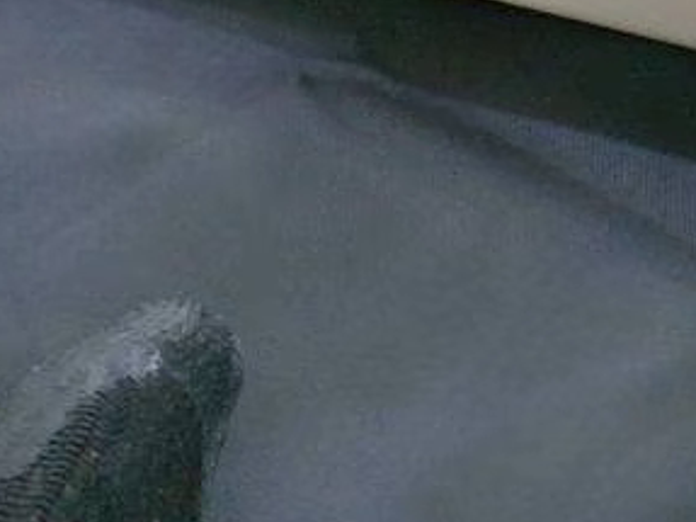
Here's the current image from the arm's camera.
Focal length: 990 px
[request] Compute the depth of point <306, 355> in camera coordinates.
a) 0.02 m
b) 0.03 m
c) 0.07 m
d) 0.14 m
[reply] d) 0.14 m
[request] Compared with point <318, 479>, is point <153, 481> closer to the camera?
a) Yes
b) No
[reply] a) Yes
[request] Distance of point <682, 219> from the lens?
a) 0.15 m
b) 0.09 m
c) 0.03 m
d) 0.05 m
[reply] a) 0.15 m
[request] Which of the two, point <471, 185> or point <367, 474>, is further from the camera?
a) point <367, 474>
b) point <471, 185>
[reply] b) point <471, 185>
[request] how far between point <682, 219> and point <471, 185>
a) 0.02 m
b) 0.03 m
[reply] b) 0.03 m
